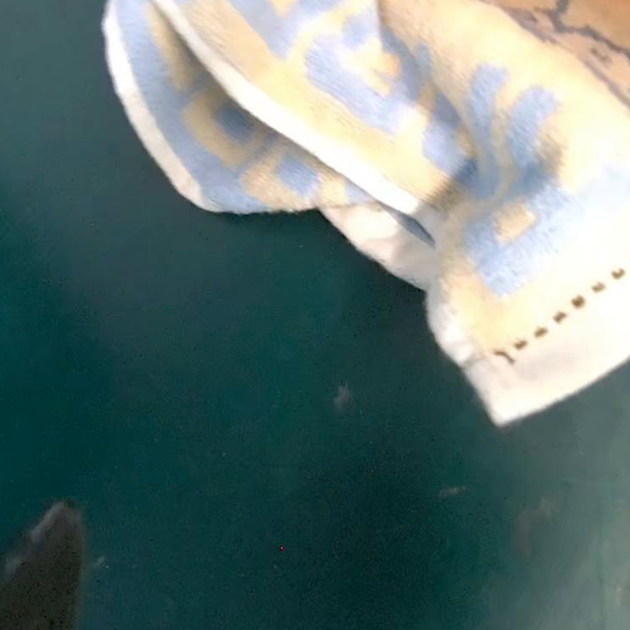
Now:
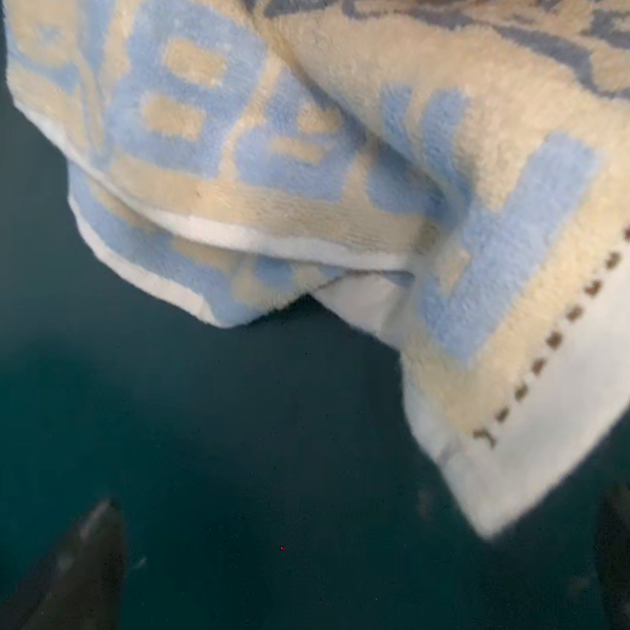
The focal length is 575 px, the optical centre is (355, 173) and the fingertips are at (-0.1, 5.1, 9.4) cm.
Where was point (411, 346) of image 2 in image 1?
[452, 273]
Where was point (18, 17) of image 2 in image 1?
out of view
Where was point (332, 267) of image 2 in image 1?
[359, 192]
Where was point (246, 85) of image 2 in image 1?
out of view
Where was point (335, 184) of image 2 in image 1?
[395, 121]
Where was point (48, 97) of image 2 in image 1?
out of view
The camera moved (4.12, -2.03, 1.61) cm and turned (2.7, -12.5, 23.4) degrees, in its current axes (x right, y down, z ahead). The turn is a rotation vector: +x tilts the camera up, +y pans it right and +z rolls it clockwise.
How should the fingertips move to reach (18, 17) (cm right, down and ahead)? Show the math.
Match in image 1: out of view, so can't triangulate
Depth ≈ 16.1 cm
Right of the camera ≈ -9.5 cm
Down from the camera ≈ -4.1 cm
From the fingertips = (right, down, depth) - fingertips = (-9.5, -4.1, 16.1) - (-0.1, 5.1, 9.4) = (-9.4, -9.2, 6.7) cm
Would closing now pinch that exact spot? no
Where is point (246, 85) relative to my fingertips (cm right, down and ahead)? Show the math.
Match in image 1: out of view, so can't triangulate
Depth ≈ 15.1 cm
Right of the camera = (x - centre x) * depth / focal length = (246 - 355) * 15.1 / 575 = -2.9 cm
Down from the camera = (y - centre y) * depth / focal length = (85 - 173) * 15.1 / 575 = -2.3 cm
From the fingertips = (right, down, depth) - fingertips = (-2.9, -2.3, 15.1) - (-0.1, 5.1, 9.4) = (-2.8, -7.4, 5.7) cm
Would closing now pinch that exact spot? no
